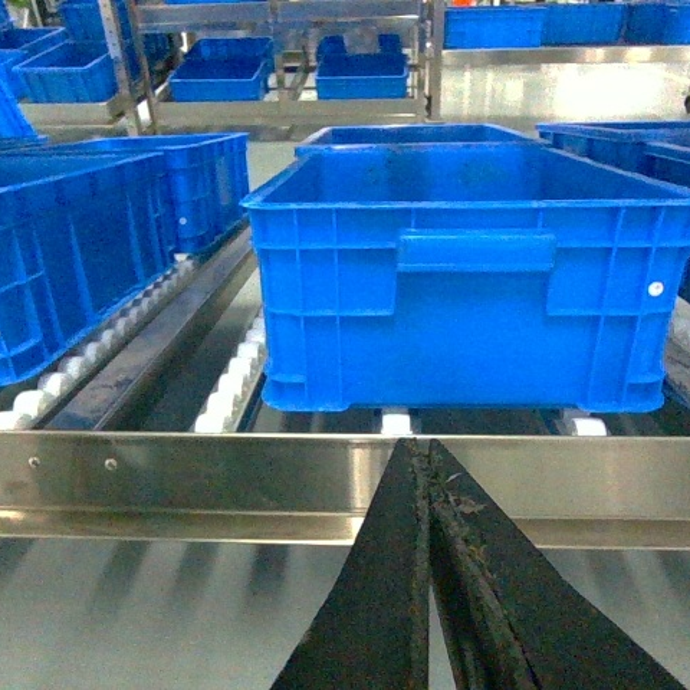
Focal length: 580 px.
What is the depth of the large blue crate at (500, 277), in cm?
40.9
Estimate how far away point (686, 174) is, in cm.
67.6
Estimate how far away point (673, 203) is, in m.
0.378
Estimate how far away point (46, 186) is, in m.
0.526
